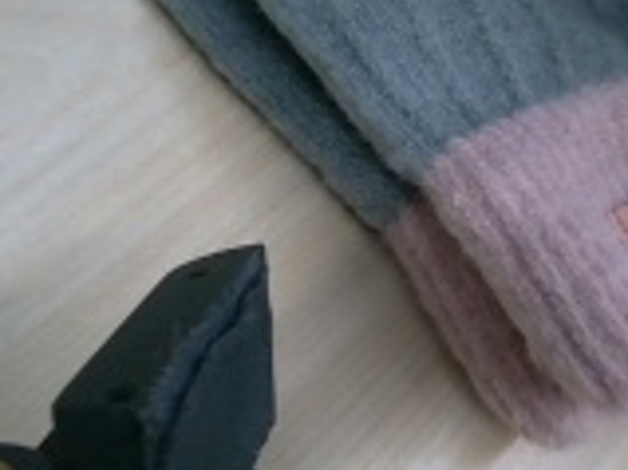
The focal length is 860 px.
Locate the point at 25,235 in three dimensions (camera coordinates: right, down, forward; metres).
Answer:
(-0.044, 0.000, 0.143)

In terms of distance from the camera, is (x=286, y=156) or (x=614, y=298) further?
(x=286, y=156)

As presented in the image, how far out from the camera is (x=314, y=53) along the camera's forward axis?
16.0 centimetres

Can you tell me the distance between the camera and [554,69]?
0.183 meters

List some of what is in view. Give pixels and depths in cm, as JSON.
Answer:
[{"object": "gloves", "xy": [491, 33], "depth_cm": 18.3}]

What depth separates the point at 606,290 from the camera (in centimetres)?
14.6

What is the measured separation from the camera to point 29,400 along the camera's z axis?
0.436 ft

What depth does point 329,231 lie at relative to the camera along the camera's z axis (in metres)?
0.164

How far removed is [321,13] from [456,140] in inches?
1.36

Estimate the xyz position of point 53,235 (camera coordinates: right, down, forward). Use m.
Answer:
(-0.040, 0.000, 0.144)

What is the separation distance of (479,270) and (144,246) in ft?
0.187

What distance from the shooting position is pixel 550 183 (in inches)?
6.01

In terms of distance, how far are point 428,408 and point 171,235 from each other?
5.5 cm

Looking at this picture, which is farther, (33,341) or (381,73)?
(381,73)

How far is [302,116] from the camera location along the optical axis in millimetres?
162

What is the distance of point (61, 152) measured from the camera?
15.0 cm

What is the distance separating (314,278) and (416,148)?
0.030m
